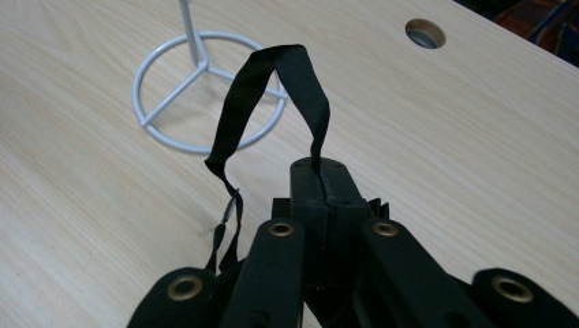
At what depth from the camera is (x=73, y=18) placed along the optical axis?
11.48 inches

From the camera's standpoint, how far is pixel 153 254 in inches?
8.21

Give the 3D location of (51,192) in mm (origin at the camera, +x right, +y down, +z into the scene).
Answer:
(-176, 21, 218)

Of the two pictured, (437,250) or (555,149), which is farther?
(555,149)

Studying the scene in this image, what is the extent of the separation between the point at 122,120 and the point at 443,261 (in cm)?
28.6

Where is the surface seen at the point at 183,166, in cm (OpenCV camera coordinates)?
(-8.5, 0.2, 23.9)

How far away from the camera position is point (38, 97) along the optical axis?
25.0cm

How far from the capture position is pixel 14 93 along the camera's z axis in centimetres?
24.9

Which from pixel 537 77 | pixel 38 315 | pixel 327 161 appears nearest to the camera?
pixel 327 161

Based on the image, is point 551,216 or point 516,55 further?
point 516,55

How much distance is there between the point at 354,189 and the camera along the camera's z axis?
90 millimetres

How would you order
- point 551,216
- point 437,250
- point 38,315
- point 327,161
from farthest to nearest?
point 551,216
point 437,250
point 38,315
point 327,161

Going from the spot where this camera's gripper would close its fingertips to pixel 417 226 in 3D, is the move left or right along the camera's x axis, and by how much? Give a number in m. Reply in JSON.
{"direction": "right", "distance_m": 0.096}

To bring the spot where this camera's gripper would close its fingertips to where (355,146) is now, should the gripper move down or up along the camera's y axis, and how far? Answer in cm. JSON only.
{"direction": "up", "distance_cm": 2.2}

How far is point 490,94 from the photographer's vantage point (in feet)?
1.03

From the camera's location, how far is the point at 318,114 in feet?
0.34

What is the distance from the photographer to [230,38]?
30.1cm

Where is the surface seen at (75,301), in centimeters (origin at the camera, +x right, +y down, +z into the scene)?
(-13.8, 8.9, 19.1)

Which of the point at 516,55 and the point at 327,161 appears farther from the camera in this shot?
the point at 516,55

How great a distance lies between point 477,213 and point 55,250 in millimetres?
326

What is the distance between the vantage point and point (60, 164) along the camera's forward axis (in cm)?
22.7

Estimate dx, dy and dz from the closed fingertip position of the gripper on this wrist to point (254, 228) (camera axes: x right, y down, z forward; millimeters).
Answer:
(-35, 43, 112)

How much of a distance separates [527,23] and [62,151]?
3.474 feet

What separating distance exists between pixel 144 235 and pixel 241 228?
6.9 centimetres

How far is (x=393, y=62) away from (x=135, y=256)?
300 millimetres

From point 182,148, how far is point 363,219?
0.639 ft

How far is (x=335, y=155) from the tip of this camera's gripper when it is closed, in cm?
15.2
